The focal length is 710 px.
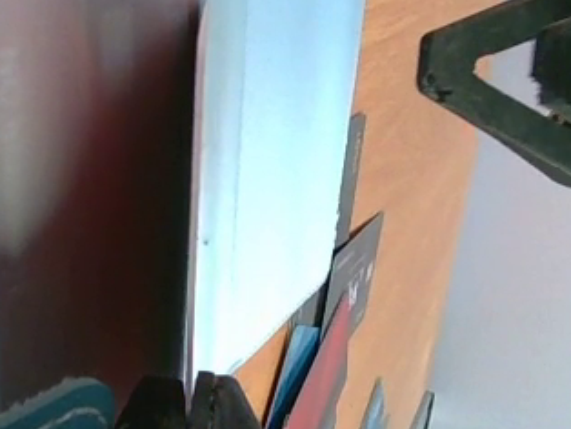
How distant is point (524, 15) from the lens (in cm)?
18.8

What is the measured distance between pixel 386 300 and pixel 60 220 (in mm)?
326

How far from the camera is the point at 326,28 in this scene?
0.156 meters

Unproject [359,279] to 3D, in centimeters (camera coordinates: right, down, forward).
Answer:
(3.0, 2.7, 31.3)

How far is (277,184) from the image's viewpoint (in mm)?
154

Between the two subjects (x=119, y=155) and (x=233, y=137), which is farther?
(x=233, y=137)

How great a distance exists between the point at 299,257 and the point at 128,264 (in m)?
0.072

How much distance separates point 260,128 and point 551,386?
704 mm

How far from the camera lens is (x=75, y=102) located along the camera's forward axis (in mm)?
86

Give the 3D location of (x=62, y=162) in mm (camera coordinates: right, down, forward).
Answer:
(-28, -6, 86)

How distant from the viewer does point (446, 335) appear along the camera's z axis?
0.788 meters

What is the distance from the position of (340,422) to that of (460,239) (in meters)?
0.407

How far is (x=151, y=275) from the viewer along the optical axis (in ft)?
0.388

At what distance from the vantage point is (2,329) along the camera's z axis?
8.3 cm

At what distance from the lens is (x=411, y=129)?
1.167 ft

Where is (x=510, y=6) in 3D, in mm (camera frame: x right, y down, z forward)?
(56, -53, 185)

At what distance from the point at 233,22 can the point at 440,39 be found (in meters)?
0.074

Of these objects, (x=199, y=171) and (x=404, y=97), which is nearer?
(x=199, y=171)

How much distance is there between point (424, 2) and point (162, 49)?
24.0 cm

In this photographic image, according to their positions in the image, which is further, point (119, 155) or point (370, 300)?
point (370, 300)

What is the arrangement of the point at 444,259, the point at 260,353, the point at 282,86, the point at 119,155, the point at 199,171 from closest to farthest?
the point at 119,155, the point at 199,171, the point at 282,86, the point at 260,353, the point at 444,259

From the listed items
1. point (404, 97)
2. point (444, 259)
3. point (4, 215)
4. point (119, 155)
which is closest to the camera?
point (4, 215)

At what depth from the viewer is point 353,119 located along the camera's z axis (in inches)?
9.84
